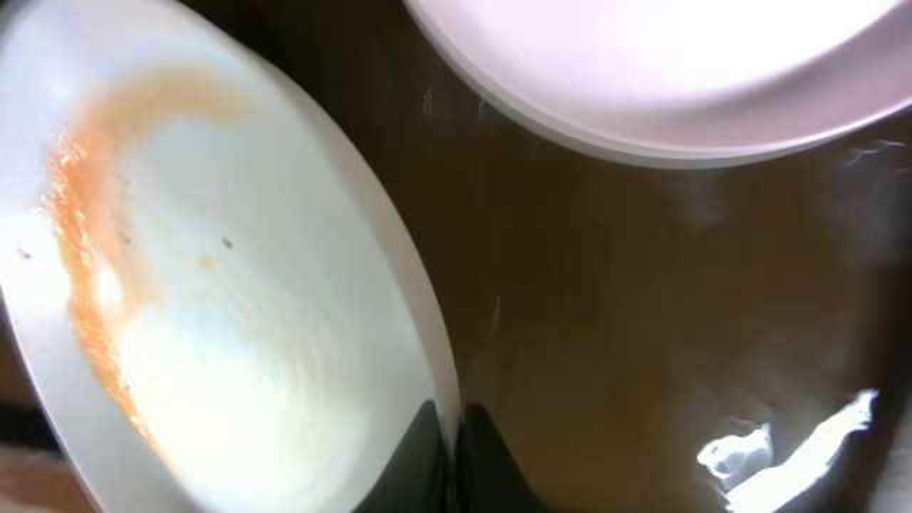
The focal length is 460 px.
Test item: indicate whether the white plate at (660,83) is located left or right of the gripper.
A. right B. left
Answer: A
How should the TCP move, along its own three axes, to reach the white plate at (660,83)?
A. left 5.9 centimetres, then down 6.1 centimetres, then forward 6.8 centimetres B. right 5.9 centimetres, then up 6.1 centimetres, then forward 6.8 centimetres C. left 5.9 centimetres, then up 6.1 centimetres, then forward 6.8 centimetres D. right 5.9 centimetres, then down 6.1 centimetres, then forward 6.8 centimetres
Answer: B
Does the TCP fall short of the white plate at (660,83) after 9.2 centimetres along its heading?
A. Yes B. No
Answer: B
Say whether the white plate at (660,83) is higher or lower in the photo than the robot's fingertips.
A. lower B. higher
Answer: B
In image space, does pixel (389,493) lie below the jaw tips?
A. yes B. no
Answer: A
